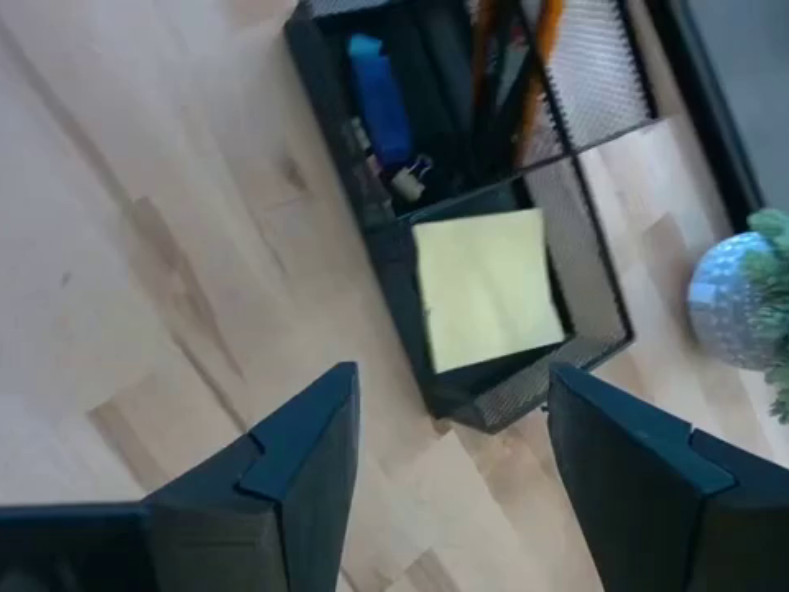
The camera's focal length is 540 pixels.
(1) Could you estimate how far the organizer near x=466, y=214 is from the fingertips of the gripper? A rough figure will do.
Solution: Around 193 mm
